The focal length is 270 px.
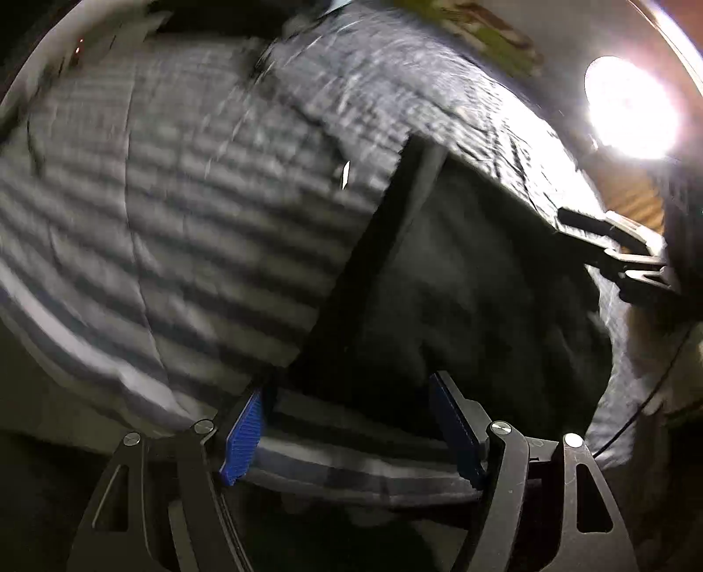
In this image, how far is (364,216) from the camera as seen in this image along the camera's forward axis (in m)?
0.18

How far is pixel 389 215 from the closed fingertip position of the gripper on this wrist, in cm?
7.8

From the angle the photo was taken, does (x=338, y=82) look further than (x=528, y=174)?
No

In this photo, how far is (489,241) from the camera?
0.14m

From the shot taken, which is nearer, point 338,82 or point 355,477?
point 355,477

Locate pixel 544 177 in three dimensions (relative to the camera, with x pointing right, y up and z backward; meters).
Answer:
(0.341, 0.216, -0.360)

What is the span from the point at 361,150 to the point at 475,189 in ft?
0.33

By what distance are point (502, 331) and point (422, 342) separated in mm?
51

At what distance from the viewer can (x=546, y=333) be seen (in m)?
0.13

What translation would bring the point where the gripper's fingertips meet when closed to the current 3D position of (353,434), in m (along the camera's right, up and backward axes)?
(0.000, -0.034, 0.006)

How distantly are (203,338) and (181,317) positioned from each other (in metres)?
0.02

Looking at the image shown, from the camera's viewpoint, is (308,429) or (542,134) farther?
(542,134)

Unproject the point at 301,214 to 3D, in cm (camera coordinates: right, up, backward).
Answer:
(-3.2, 5.1, -16.0)

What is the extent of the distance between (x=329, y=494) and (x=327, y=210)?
16.5 centimetres

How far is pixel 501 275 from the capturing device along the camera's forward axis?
0.14 m

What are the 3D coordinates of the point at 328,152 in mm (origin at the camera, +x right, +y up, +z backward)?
(-19, 110, -183)

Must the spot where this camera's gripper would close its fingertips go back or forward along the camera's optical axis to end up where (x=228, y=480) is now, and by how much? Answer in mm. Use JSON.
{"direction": "back", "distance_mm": 75}

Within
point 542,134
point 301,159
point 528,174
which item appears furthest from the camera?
point 542,134

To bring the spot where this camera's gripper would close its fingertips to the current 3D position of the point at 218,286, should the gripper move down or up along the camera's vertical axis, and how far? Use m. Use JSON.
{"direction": "up", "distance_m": 0.041}

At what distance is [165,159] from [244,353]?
0.15 meters

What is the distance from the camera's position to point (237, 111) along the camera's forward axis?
0.561ft

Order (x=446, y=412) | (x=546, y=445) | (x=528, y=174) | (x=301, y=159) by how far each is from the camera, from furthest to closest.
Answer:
(x=528, y=174), (x=301, y=159), (x=446, y=412), (x=546, y=445)

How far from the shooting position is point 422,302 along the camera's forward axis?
0.12 meters

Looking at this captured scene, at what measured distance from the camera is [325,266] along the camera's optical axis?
0.15 metres

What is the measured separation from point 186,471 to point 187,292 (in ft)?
0.32

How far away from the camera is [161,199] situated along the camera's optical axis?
129mm

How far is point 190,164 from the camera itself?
5.66 inches
